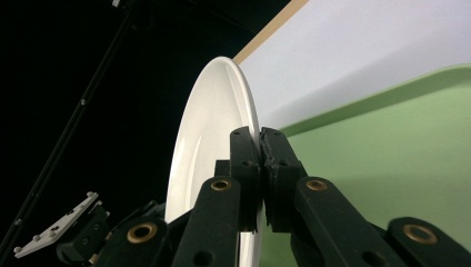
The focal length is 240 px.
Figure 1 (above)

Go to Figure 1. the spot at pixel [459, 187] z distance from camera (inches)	5.0
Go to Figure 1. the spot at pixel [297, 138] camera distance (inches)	10.3
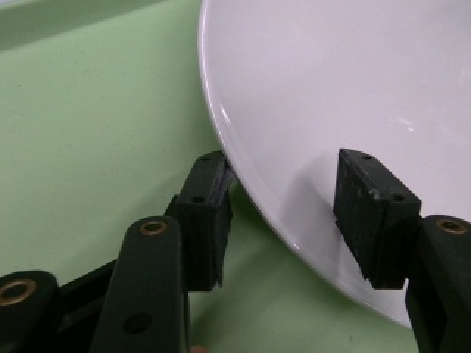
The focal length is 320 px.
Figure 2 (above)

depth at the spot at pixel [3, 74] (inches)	4.8
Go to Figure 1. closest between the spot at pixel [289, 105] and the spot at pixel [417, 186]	spot at pixel [417, 186]
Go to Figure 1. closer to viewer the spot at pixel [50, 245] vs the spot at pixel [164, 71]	spot at pixel [50, 245]
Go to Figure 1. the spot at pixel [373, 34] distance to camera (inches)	8.8
